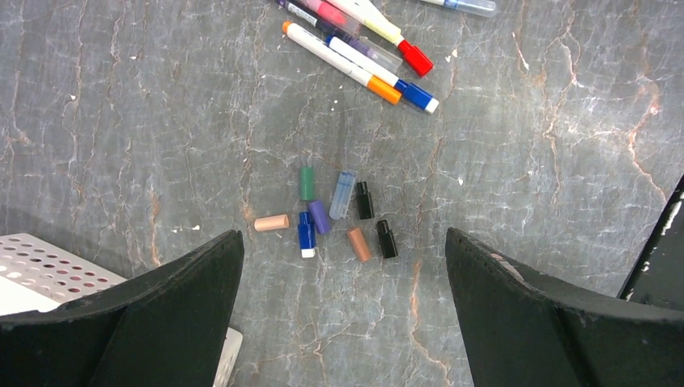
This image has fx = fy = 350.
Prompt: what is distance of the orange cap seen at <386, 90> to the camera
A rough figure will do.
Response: Somewhere near 30 centimeters.

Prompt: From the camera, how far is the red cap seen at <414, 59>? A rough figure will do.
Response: Roughly 29 centimeters.

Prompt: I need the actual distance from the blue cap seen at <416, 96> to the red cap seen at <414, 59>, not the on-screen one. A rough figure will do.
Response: Around 3 centimeters, point to point.

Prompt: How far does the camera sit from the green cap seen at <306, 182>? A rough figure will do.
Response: It's roughly 32 centimeters from the lens.

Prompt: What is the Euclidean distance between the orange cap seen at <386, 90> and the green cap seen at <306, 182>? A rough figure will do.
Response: Best guess: 11 centimeters.

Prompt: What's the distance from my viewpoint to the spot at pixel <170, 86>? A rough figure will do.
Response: 34 centimeters.

